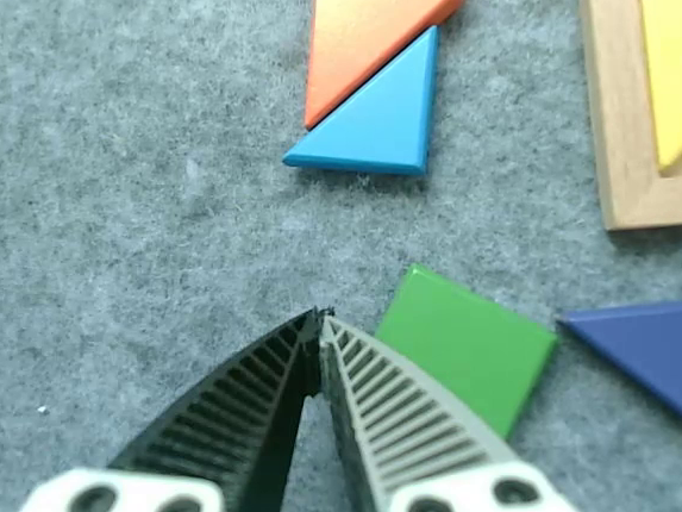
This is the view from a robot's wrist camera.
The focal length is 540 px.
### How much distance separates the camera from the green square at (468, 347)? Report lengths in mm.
About 119 mm.

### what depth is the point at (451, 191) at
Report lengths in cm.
About 13.0 cm.

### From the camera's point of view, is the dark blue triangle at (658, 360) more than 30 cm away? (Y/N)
N

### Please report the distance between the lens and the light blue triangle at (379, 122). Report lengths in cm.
Roughly 12.5 cm.

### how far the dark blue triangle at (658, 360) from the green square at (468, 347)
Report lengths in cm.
About 3.8 cm.

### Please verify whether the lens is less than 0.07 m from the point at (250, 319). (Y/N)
N

